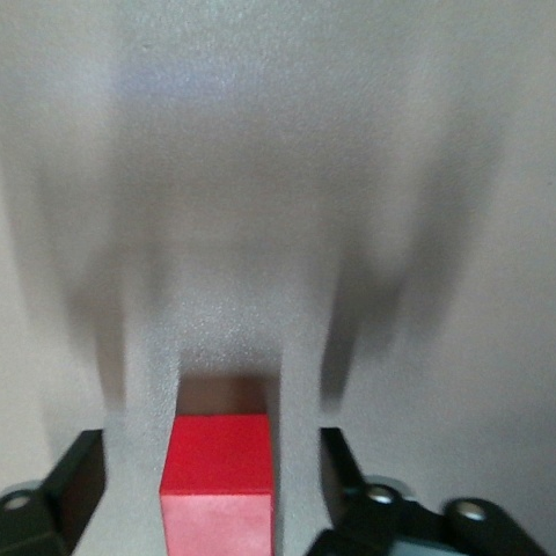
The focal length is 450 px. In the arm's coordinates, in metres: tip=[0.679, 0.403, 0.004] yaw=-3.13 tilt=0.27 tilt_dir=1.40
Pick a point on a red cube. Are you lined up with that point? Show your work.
Red cube: pixel (217, 492)
Where the gripper would land: (211, 443)
Gap right in the picture: about 0.004 m
Gap up in the picture: about 0.007 m (measured parallel to the ground, though from here the point appears below the landing spot)
Picture right, in the arm's axes = (cos(yaw), sin(yaw)) = (cos(-3.13), sin(-3.13)) = (-1.000, -0.012)
Picture up, in the arm's axes = (-sin(yaw), cos(yaw)) = (0.012, -1.000)
Move = gap right * picture right + gap up * picture up = 0.004 * (-1.000, -0.012) + 0.007 * (0.012, -1.000) = (-0.004, -0.007) m
Goal = tip + move = (0.679, 0.403) + (-0.004, -0.007) = (0.675, 0.396) m
Distance to move = sqrt((-0.004)^2 + (-0.007)^2) = 0.008 m
Lined up (within 0.02 m)? 0.008 < 0.02, so yes
